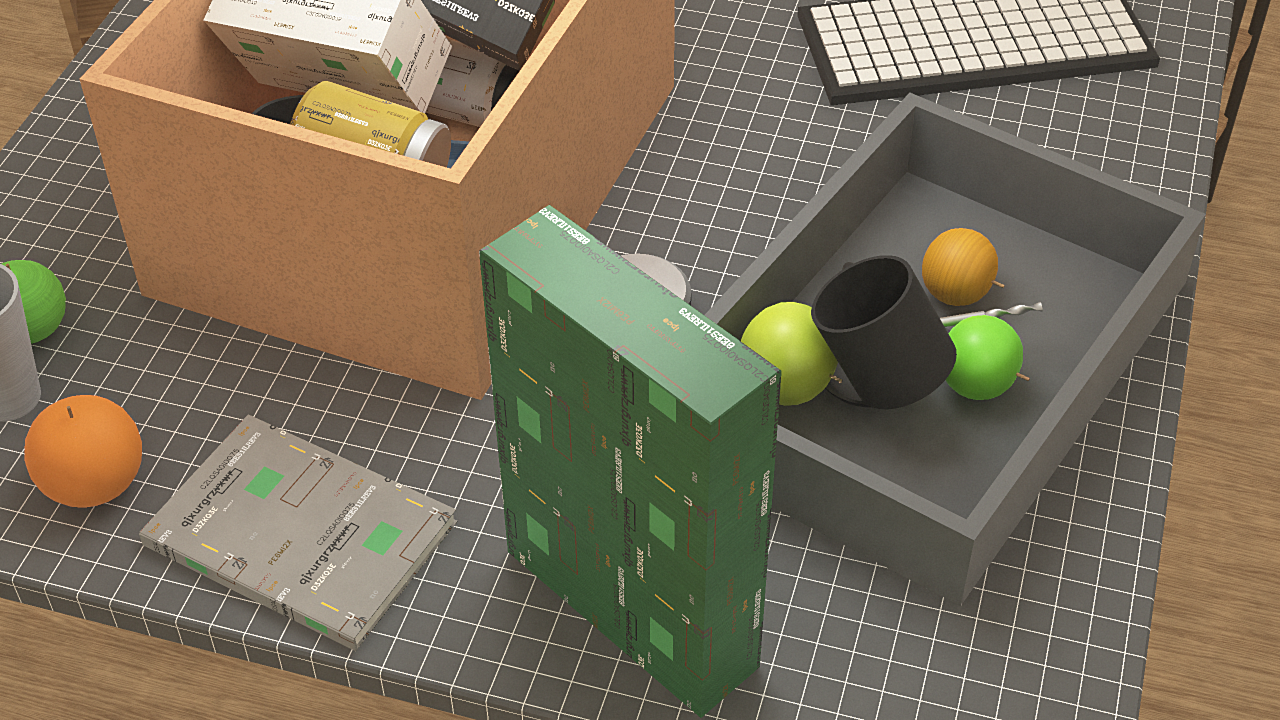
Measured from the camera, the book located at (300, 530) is 4 ft away.
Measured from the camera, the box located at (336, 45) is 5 ft away.
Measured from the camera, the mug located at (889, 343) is 4 ft away.
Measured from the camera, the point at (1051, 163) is 5 ft away.
